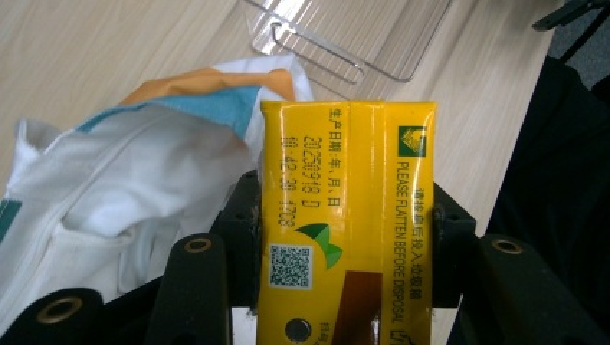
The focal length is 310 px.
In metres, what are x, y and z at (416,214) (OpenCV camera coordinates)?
(0.028, 0.011, 0.078)

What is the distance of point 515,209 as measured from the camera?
38.0 centimetres

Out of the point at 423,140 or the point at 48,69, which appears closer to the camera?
the point at 423,140

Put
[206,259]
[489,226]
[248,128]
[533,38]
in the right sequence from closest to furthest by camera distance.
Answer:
1. [206,259]
2. [248,128]
3. [533,38]
4. [489,226]

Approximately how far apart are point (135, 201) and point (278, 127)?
0.155 meters

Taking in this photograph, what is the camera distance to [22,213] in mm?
157

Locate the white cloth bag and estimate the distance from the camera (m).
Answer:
(123, 187), 0.193 m

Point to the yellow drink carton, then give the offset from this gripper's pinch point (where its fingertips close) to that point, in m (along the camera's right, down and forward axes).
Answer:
[353, 216], offset (0.002, 0.003, -0.036)

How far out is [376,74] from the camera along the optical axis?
32.1 cm

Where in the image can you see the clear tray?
[338, 36]

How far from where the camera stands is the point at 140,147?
0.616ft

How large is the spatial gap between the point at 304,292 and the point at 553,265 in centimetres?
39.1

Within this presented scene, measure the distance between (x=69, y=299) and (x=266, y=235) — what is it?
0.134 ft

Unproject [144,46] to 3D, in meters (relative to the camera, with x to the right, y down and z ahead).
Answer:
(-0.163, -0.128, 0.314)

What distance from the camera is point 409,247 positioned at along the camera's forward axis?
0.077m

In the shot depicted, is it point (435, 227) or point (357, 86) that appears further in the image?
point (357, 86)

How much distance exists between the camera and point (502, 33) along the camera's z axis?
338 millimetres

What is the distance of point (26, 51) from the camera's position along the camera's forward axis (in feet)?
1.009

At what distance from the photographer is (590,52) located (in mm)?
1020

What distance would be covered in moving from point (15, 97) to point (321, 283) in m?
0.375
